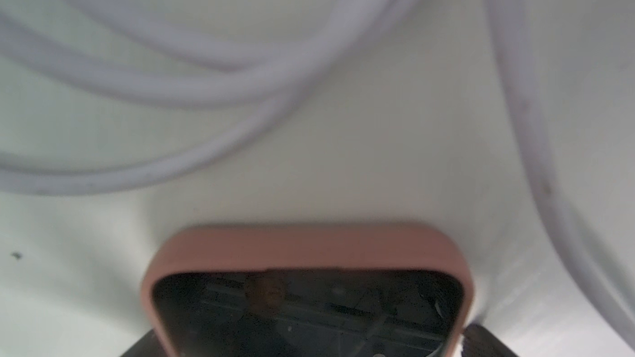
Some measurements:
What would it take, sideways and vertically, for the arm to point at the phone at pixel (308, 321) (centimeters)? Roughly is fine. I'd say 0 centimeters left and 2 centimeters up.
